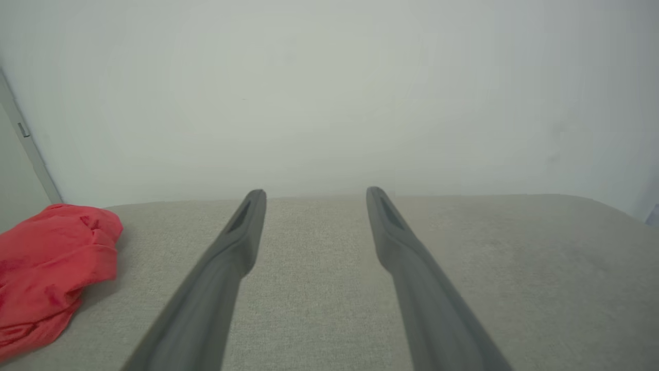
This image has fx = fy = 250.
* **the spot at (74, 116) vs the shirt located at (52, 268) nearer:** The shirt located at (52, 268).
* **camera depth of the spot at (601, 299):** 28 centimetres.
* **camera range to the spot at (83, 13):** 49 centimetres.
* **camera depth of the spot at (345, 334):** 24 centimetres.
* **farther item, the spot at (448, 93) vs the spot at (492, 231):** The spot at (448, 93).
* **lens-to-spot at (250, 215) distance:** 9 centimetres.
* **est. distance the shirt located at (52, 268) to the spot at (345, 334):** 31 centimetres.
